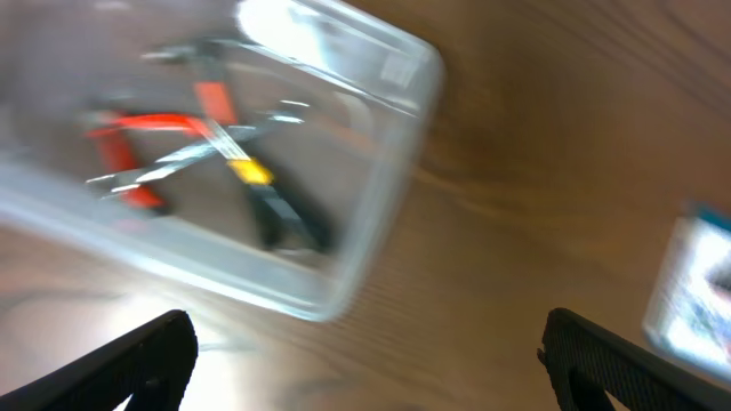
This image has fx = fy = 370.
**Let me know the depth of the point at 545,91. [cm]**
I'd say 34.8 cm.

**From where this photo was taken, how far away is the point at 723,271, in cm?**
The depth is 36.6 cm.

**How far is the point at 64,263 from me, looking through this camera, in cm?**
Looks like 29.0 cm.

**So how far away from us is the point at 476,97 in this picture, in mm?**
The point at 476,97 sits about 339 mm away.

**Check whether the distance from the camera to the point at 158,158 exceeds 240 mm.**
yes

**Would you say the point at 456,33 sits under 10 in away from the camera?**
no

